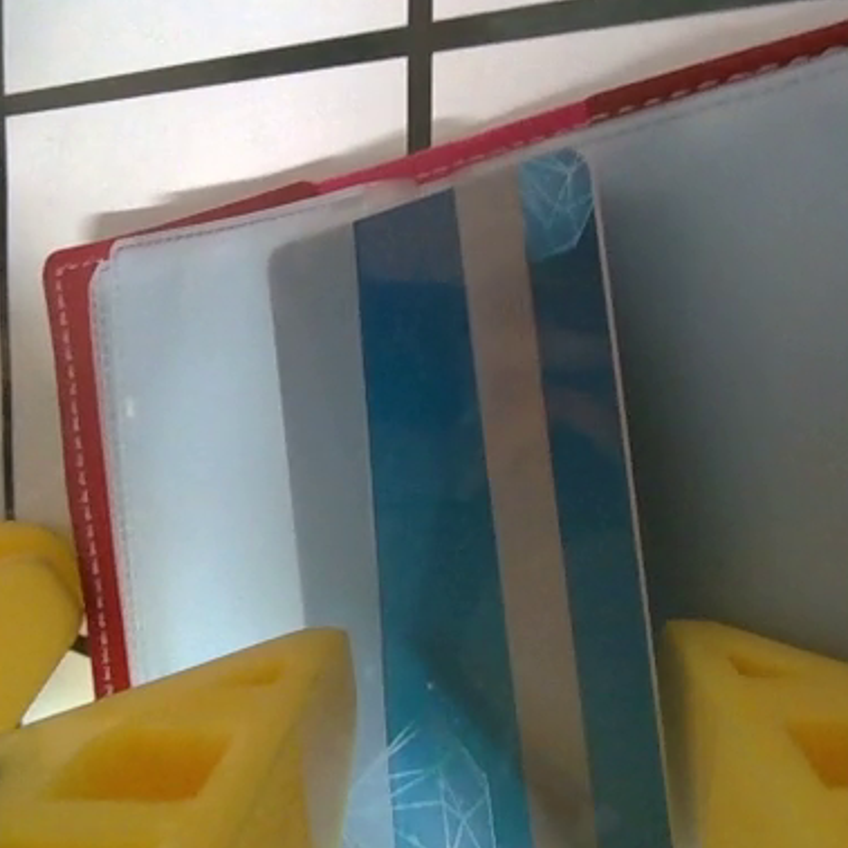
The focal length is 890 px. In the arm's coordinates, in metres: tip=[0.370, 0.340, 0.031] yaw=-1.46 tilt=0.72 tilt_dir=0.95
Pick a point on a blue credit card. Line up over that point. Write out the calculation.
Blue credit card: at (487, 539)
Spot straight below the gripper: (505, 670)
Offset right in the image ≈ 0.001 m
Offset up in the image ≈ 0.015 m
Image right, in the arm's axes = (cos(yaw), sin(yaw)) = (cos(-1.46), sin(-1.46)) = (0.111, -0.994)
Image up, in the arm's axes = (-sin(yaw), cos(yaw)) = (0.994, 0.111)
Move = offset right × image right + offset up × image up = 0.001 × (0.111, -0.994) + 0.015 × (0.994, 0.111) = (0.015, 0.001) m
Goal = tip + move = (0.370, 0.340) + (0.015, 0.001) = (0.385, 0.341) m
Distance to move = √(0.015² + 0.001²) = 0.015 m
Lined up to begin with (within 0.02 m)? 0.015 < 0.02, so yes
